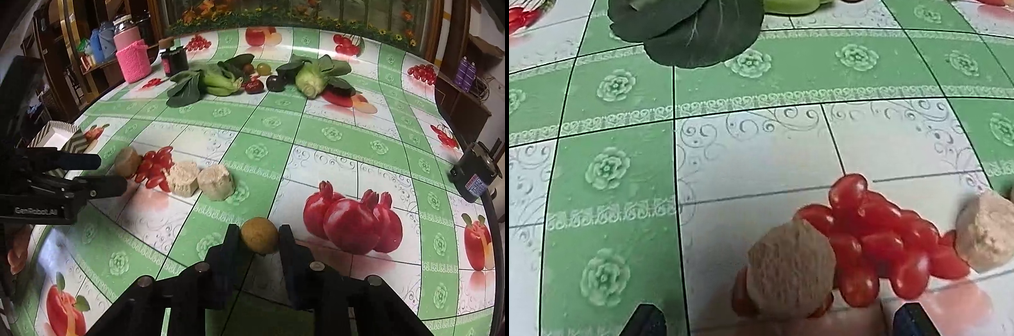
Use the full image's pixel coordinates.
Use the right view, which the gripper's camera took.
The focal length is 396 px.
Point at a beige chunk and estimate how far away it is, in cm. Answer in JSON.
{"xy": [790, 267], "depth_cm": 12.0}
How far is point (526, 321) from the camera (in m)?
0.124
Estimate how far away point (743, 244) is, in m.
0.144
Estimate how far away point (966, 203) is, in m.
0.157
